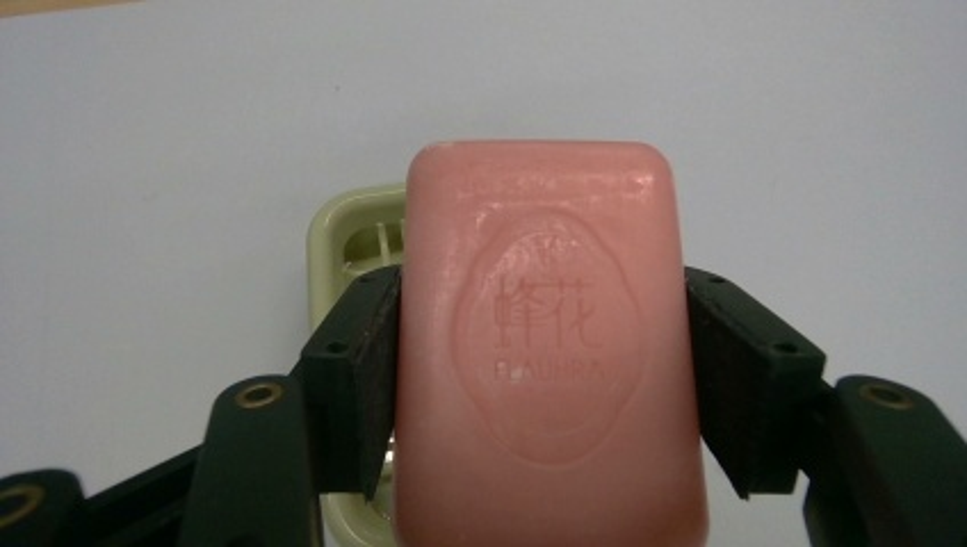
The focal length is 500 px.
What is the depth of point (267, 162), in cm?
22.2
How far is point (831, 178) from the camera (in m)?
0.226
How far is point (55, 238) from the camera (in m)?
0.203
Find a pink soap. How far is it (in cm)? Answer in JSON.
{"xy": [548, 456], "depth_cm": 7.6}
